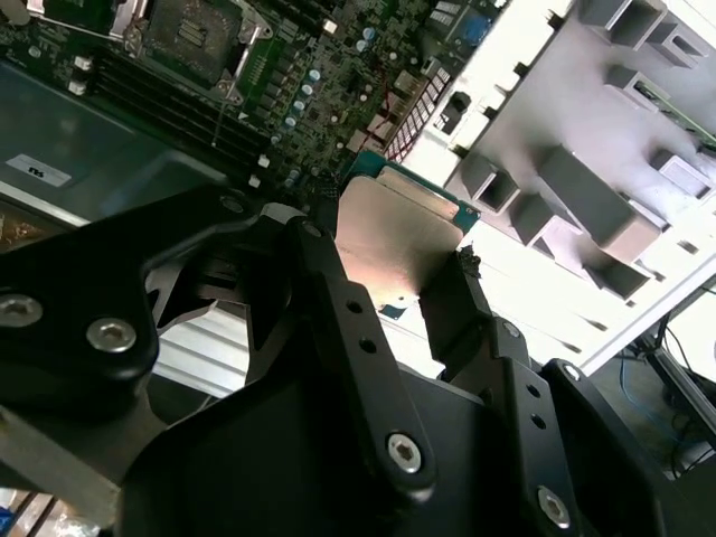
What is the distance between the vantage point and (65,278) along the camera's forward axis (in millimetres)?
68

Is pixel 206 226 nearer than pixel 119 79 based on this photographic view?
Yes

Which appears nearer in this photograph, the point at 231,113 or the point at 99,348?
the point at 99,348

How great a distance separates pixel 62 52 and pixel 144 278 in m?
0.36

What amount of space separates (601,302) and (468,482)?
18.95 inches

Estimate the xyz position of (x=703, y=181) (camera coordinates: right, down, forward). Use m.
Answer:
(0.305, -0.074, 0.386)

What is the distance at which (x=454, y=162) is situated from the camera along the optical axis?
399 mm

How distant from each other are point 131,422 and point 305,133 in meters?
0.33

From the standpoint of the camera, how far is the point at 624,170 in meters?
0.39

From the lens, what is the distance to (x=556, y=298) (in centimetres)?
47.9

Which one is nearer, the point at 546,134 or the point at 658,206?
the point at 546,134

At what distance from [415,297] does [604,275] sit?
37.1cm

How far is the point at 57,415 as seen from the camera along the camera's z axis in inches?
2.33

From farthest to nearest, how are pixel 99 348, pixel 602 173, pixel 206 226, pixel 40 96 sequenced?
pixel 602 173 → pixel 40 96 → pixel 206 226 → pixel 99 348

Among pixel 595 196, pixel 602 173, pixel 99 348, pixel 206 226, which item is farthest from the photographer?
pixel 602 173

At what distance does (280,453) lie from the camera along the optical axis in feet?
0.20

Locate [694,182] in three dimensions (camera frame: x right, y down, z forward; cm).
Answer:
(29.8, -7.4, 38.7)

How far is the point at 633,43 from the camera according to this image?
1.007 feet

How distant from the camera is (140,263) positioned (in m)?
0.08

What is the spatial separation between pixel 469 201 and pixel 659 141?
16.7 cm

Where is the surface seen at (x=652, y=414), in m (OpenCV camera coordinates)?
(1.237, 0.617, 1.829)

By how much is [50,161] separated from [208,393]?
0.36 metres

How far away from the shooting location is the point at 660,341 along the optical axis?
3.841 ft
